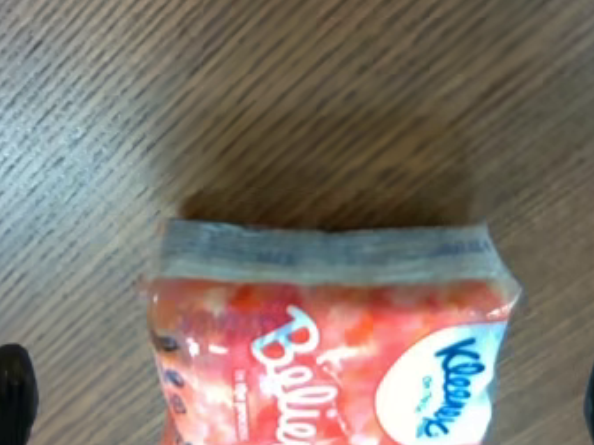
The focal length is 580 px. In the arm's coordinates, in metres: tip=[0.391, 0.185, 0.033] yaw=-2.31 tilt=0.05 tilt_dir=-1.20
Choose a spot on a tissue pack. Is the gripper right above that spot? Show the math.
Tissue pack: pixel (326, 352)
Spot straight below the gripper: (309, 335)
Error right in the image ≈ 0.003 m
Error up in the image ≈ -0.004 m
Image right, in the arm's axes = (cos(yaw), sin(yaw)) = (cos(-2.31), sin(-2.31)) = (-0.674, -0.739)
Image up, in the arm's axes = (-sin(yaw), cos(yaw)) = (0.739, -0.674)
Move = error right × image right + error up × image up = 0.003 × (-0.674, -0.739) + (-0.004) × (0.739, -0.674) = (-0.005, 0.000) m
New position = tip + move = (0.391, 0.185) + (-0.005, 0.000) = (0.386, 0.185) m
Distance to move = √((-0.005)² + 0.000²) = 0.005 m
Lined up (within 0.02 m)? 0.005 < 0.02, so yes
